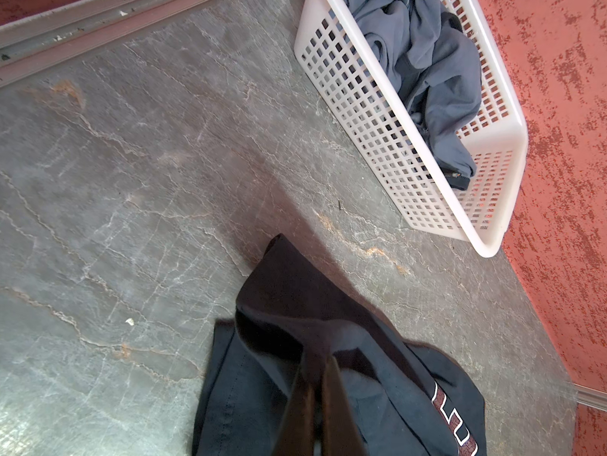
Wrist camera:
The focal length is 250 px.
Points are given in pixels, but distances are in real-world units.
Pixel x=205, y=407 lies at a distance from pixel x=202, y=92 of about 0.259 meters.
Seen from the camera, pixel x=409, y=214 lies at a depth of 0.344 meters.
Pixel x=100, y=385 lies at a distance from pixel x=41, y=60 of about 0.221 meters.
